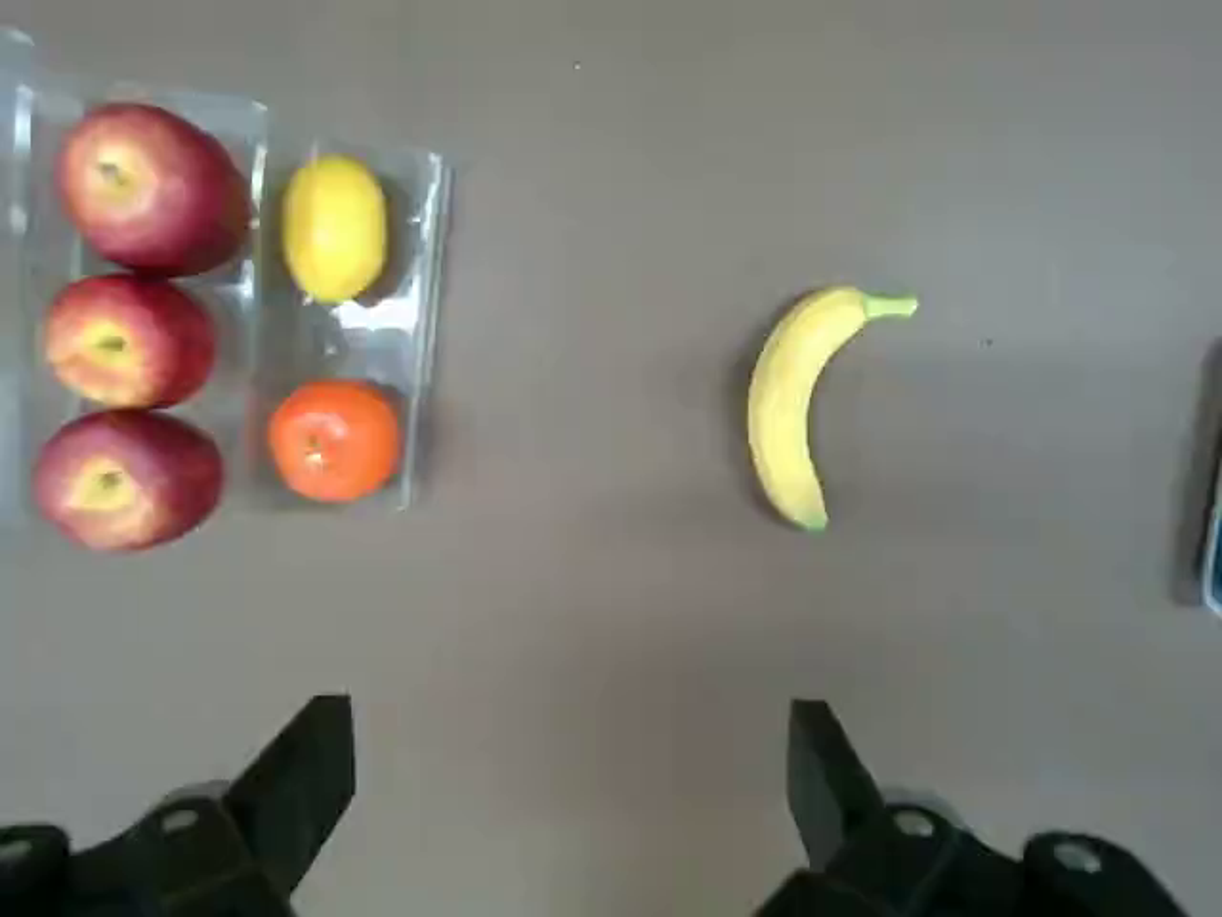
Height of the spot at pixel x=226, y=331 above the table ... 7.7 centimeters
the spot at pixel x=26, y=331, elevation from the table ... 13.1 centimeters
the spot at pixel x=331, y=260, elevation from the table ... 6.7 centimeters
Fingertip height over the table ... 37.1 centimeters
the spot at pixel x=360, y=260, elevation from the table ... 5.9 centimeters
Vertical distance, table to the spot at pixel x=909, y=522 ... 0.0 centimeters
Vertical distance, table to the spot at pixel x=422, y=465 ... 0.0 centimeters
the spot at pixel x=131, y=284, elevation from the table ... 13.0 centimeters
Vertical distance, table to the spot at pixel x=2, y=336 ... 13.3 centimeters
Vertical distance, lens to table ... 51.5 centimeters
